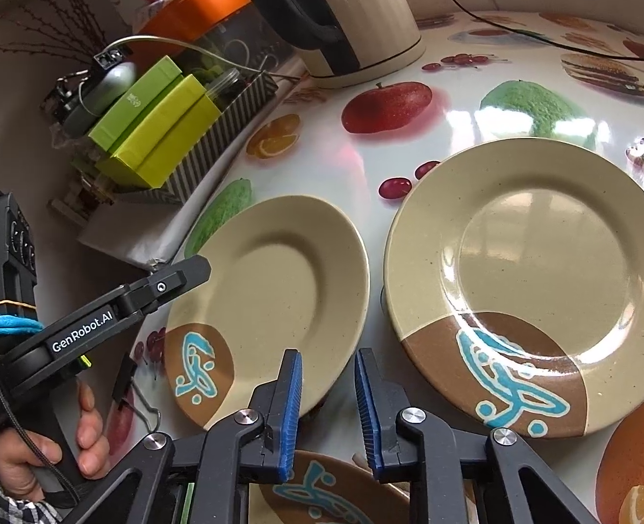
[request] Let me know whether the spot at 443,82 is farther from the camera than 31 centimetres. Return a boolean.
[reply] False
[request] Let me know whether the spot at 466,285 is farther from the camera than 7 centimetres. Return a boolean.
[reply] True
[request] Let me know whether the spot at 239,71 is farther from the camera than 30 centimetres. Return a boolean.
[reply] True
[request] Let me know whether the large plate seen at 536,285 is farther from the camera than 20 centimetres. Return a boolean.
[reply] False
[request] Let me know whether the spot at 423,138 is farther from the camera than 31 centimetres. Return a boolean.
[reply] False
